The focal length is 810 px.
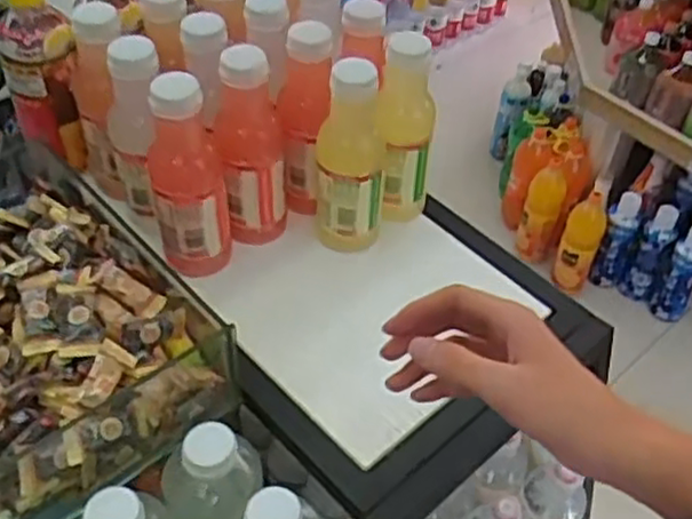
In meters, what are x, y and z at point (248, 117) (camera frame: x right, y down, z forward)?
(-0.084, -0.125, 0.712)

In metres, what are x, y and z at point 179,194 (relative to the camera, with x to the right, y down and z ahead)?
(-0.144, -0.057, 0.712)

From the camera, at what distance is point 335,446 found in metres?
0.66

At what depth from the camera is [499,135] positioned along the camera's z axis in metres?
2.32

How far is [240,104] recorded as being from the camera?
2.315 ft

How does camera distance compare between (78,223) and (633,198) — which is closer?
(78,223)

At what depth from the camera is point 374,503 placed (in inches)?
24.62

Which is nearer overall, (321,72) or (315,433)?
(315,433)

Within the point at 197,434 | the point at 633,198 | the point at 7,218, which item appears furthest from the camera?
the point at 633,198

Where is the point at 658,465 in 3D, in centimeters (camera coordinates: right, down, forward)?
(17.1, 11.2, 43.5)

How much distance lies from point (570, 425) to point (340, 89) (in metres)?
0.36

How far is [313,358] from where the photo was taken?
2.335 ft

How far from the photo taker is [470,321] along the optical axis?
50.1 centimetres

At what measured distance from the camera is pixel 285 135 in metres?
0.75

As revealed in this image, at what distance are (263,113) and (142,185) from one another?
0.14 m

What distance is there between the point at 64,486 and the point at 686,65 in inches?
57.56

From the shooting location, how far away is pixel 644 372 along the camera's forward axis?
1.97m

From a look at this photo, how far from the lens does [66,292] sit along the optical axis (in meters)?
0.66

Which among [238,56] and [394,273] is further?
[394,273]

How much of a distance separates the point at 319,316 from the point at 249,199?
0.425 feet

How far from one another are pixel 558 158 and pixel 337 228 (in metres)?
1.26

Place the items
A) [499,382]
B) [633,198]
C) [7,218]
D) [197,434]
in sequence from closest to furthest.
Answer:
1. [499,382]
2. [197,434]
3. [7,218]
4. [633,198]

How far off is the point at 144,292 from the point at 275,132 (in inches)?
7.28
